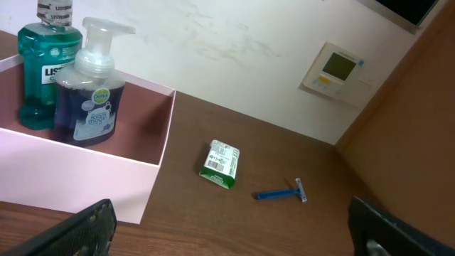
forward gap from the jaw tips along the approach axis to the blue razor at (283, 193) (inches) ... 10
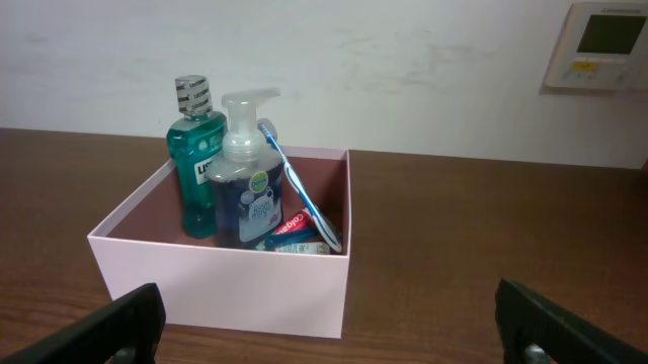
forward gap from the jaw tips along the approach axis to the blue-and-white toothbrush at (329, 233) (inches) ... 9
